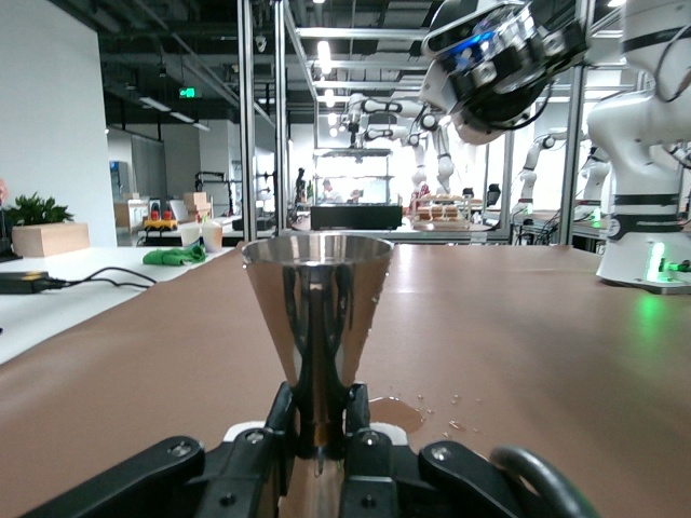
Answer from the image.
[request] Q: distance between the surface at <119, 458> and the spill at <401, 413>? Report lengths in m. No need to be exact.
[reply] 0.22 metres
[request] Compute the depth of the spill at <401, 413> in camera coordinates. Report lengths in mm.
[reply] 362 millimetres
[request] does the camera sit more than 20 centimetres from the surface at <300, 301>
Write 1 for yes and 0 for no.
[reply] 0
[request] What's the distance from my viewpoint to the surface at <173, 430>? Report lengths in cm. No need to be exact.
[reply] 33 centimetres
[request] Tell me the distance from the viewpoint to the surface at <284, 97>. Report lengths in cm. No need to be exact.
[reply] 203 centimetres
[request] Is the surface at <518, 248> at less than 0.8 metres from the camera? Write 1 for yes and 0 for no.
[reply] 0
